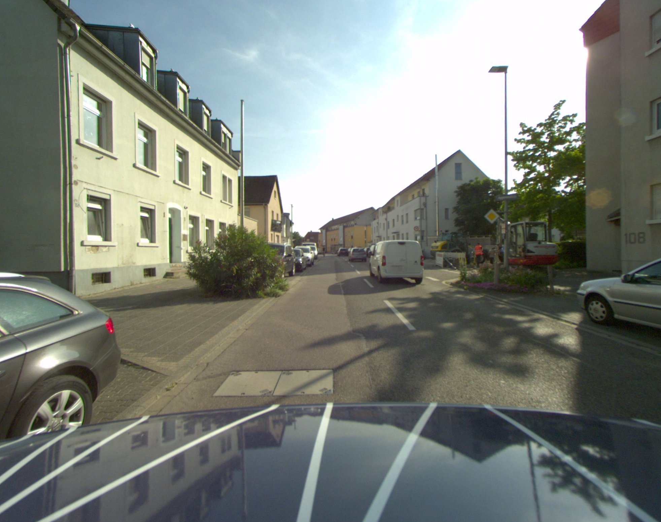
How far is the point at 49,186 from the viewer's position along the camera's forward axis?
27.2ft

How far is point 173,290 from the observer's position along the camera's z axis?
1122 cm

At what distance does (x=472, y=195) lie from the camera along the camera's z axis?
112 feet

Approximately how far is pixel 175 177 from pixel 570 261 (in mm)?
24239

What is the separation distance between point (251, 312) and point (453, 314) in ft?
17.1

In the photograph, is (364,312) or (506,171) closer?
(364,312)

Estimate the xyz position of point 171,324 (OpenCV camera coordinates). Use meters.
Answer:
(-3.47, 1.39, 6.74)

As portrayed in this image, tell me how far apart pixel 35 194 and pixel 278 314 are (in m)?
7.46

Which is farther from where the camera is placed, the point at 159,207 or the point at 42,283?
the point at 159,207

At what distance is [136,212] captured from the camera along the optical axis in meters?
11.7

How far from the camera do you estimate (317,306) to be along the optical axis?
864 cm

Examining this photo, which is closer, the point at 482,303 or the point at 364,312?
the point at 364,312

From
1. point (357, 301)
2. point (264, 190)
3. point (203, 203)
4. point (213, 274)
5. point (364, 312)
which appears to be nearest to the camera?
point (364, 312)

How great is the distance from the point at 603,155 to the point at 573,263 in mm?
7571

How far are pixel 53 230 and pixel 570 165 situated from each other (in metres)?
23.5

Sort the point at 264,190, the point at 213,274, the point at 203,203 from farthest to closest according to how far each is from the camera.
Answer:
the point at 264,190 → the point at 203,203 → the point at 213,274

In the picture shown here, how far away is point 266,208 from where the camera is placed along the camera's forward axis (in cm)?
3318

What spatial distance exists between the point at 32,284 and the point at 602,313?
13518 mm

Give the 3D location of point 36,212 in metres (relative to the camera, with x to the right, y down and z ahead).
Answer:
(-8.06, -1.34, 8.35)

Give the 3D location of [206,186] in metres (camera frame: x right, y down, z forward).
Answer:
(-7.45, -4.49, 18.26)

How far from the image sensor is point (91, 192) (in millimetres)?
9499

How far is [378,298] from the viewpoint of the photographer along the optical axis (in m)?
10.5

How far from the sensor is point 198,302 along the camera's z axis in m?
9.04
